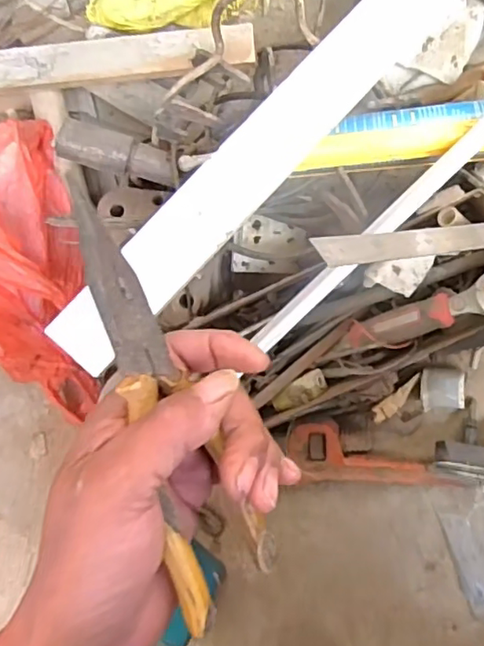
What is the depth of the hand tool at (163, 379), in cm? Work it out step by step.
Opposite edges: (67, 161), (199, 638)
Actual size parallel to the image plane ≈ 21.0 cm
Size in pixels = sqrt((199 - 67)^2 + (638 - 161)^2) = 495 px
Focal length ≈ 580 px
Depth = focal length * actual size / size in pixels = 580 * 21.0 / 495 = 24.6 cm
